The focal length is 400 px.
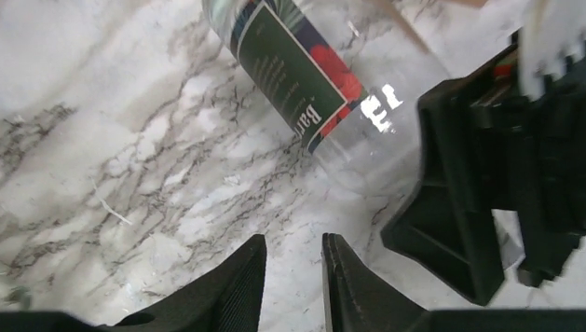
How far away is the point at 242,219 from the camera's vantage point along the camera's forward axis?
0.900 ft

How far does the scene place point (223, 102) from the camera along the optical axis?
290 millimetres

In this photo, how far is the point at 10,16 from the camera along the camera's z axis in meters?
0.294

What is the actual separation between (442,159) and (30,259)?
0.848 feet

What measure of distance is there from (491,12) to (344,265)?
294mm

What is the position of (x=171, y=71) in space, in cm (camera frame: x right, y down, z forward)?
(-8.5, -6.6, 29.2)

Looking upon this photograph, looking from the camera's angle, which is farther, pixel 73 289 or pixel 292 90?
pixel 73 289

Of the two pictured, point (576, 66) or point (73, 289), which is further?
point (73, 289)

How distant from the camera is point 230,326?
0.083 m

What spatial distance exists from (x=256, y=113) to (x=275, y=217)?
0.246 feet

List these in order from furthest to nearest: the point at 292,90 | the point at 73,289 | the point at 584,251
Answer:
the point at 584,251 > the point at 73,289 > the point at 292,90

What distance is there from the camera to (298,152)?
28.6 centimetres

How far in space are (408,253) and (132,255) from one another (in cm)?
17.6

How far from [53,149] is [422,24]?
279 millimetres

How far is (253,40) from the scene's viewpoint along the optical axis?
0.192m

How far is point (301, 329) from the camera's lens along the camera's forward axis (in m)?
0.262

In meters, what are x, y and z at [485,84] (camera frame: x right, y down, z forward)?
(0.073, -0.031, 0.150)

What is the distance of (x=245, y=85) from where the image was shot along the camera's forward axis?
293 mm

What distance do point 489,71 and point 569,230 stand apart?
2.76 inches

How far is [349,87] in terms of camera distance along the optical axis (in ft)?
0.603

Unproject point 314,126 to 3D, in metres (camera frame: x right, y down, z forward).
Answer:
(0.010, -0.018, 0.188)

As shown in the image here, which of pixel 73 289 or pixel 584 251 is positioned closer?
pixel 73 289

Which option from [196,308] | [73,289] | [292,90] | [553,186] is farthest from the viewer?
[73,289]
